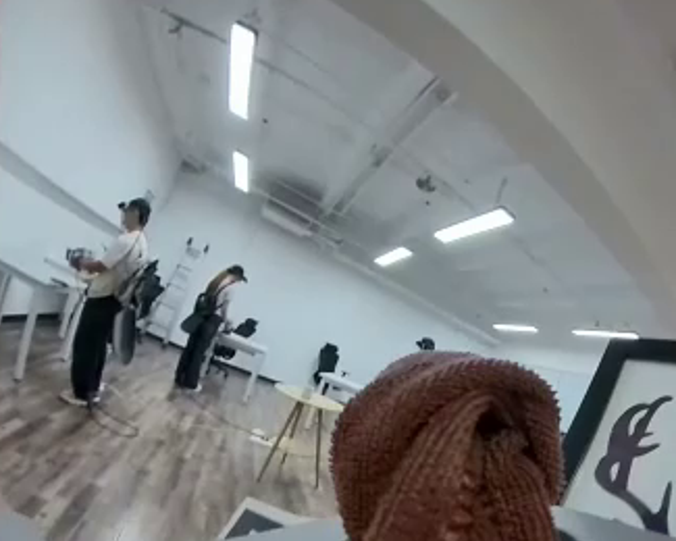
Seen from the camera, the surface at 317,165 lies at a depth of 5.34 m.
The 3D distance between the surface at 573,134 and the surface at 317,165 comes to 4.65 m.
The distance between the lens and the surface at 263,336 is 6.85 m.
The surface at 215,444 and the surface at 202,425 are 0.49 m apart.
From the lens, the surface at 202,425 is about 3.45 m away.
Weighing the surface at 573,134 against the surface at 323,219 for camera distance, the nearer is the surface at 573,134.
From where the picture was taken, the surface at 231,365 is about 6.71 m away.
